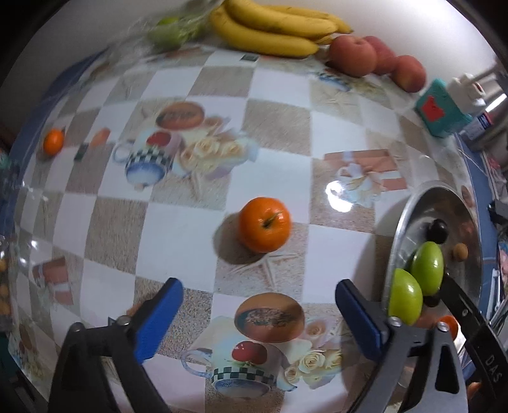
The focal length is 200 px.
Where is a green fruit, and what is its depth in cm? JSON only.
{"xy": [406, 299], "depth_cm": 11.1}
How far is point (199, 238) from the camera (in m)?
0.143
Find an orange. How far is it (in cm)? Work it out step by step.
Pixel: (265, 218)
Endpoints: (264, 252), (265, 197)
Span in the image = sqrt((265 - 264)^2 + (252 - 197)^2) = 55 px
Actual span: about 3.5 cm
Depth = focal length * actual span / span in the image = 200 * 3.5 / 55 = 12.7 cm
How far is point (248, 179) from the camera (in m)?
0.155
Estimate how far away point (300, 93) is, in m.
0.179
